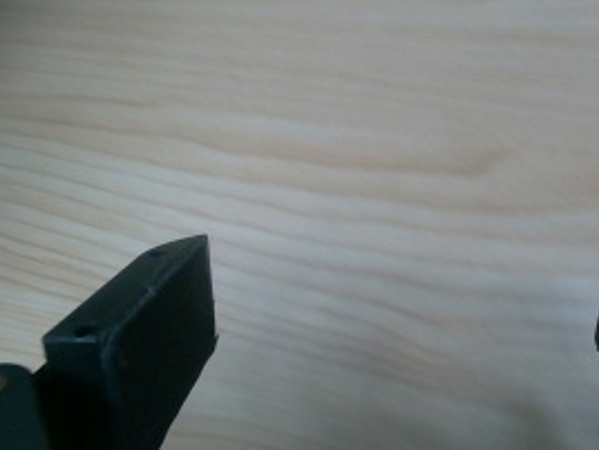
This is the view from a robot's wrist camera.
- Is the point at (448, 166) more in the foreground than the point at (555, 316)? (Y/N)
- N
- How much extra distance from the camera does the point at (12, 296) have compared with the point at (555, 240)?
- I'd say 0.9 inches.
- Please report the distance between the lens and the point at (21, 193).
- The camera is 7.2 inches from the point at (21, 193).
- At what distance from the camera does the point at (32, 113) appear?
- It's roughly 8.3 inches from the lens.
